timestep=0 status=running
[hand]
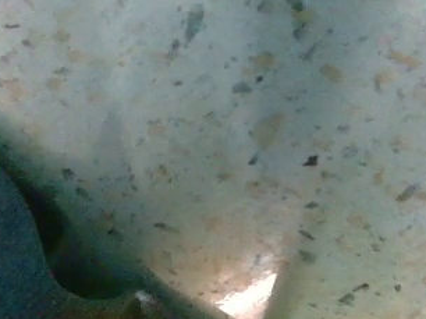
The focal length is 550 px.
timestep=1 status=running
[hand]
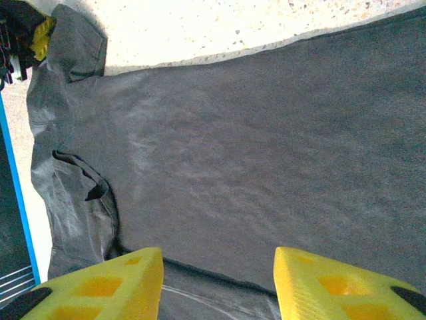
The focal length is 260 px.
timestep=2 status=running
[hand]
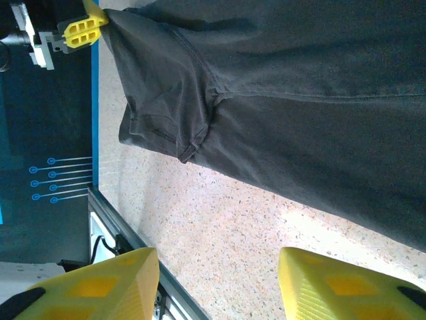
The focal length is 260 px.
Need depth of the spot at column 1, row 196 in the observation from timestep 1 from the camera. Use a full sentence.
The depth of the spot at column 1, row 196 in the observation from timestep 1 is 63.6 centimeters.
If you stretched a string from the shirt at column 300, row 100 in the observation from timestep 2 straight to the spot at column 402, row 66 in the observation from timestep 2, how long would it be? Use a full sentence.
As the crow flies, the shirt at column 300, row 100 in the observation from timestep 2 to the spot at column 402, row 66 in the observation from timestep 2 is 7.5 centimeters.
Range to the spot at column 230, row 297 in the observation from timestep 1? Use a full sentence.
The camera depth at the spot at column 230, row 297 in the observation from timestep 1 is 27.9 centimeters.
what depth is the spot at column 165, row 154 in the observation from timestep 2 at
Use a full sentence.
The camera sees the spot at column 165, row 154 in the observation from timestep 2 at a depth of 38.6 centimeters.
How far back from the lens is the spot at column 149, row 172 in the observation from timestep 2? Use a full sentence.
The estimated depth of the spot at column 149, row 172 in the observation from timestep 2 from the camera is 44.1 centimeters.
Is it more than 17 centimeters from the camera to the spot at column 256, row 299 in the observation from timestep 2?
Yes.
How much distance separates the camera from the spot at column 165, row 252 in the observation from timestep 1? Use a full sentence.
Seen from the camera, the spot at column 165, row 252 in the observation from timestep 1 lies at a depth of 32.8 centimeters.
